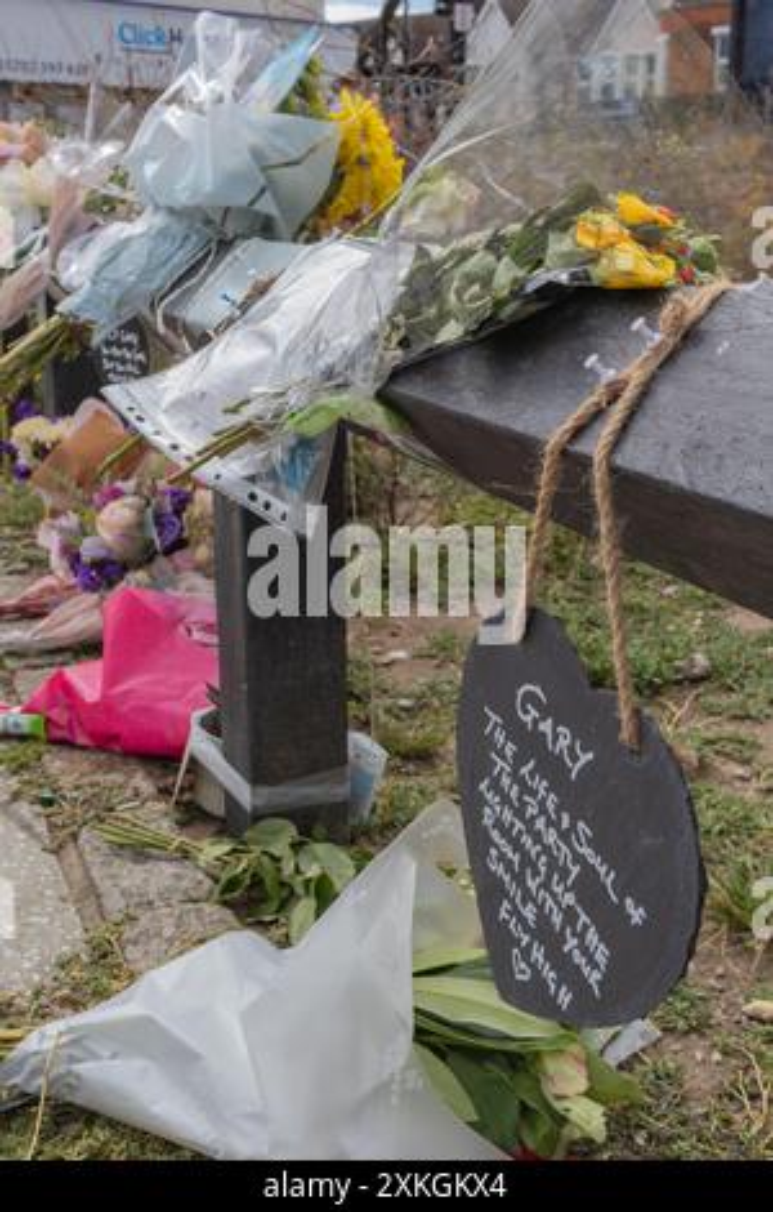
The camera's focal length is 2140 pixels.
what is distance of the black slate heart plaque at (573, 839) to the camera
1.41 m

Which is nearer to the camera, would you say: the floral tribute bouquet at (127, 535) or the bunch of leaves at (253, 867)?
The bunch of leaves

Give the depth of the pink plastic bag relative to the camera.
2.45 m

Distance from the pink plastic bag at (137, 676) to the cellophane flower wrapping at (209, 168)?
0.61 m

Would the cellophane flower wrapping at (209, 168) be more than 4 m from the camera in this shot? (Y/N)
N

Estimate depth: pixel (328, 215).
2.24 m

